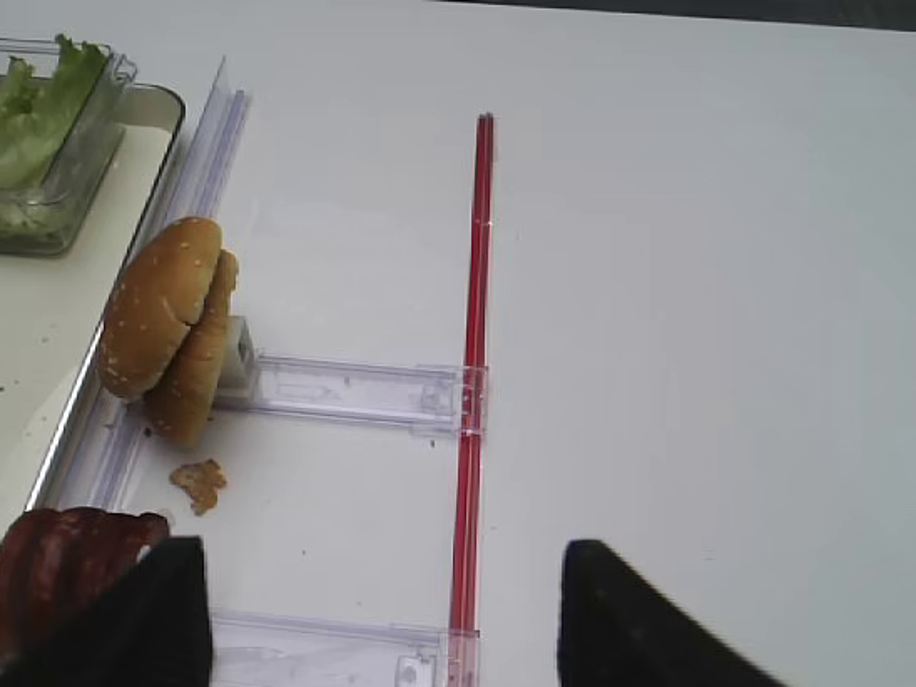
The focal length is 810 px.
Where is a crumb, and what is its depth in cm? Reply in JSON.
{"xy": [198, 483], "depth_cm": 37.3}
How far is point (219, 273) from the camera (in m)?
0.35
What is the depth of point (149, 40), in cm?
57.8
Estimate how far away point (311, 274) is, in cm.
45.1
